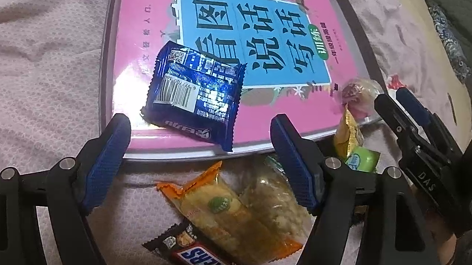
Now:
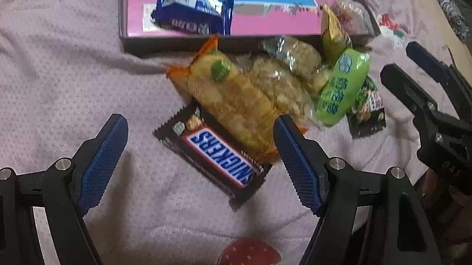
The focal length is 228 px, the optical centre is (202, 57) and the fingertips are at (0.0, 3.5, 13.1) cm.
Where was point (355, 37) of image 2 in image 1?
[367, 125]
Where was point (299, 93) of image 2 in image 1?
[299, 214]
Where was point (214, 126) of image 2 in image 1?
[206, 244]
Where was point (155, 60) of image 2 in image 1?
[144, 176]
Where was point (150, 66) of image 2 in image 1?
[138, 183]
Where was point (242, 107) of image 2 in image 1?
[238, 234]
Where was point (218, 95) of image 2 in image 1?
[214, 222]
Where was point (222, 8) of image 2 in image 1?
[227, 111]
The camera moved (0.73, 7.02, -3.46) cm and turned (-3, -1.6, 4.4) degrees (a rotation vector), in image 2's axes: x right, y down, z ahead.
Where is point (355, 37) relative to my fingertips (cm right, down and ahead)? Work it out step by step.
In image 1: (367, 125)
Lens distortion: too large to triangulate
Depth by eye ≈ 21.9 cm
Right of the camera ≈ 17.6 cm
Down from the camera ≈ -2.2 cm
From the fingertips = (right, down, depth) − fingertips = (17.6, -2.2, 21.9) − (0.0, 3.5, 13.1) = (17.6, -5.7, 8.8) cm
Between the fingers? no
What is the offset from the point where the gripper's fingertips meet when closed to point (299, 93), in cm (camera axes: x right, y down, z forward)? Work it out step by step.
In image 1: (299, 214)
Lens distortion: too large to triangulate
Depth by eye ≈ 15.6 cm
Right of the camera ≈ 7.1 cm
Down from the camera ≈ 2.6 cm
From the fingertips = (right, down, depth) − fingertips = (7.1, 2.6, 15.6) − (0.0, 3.5, 13.1) = (7.1, -0.9, 2.5) cm
Between the fingers? no
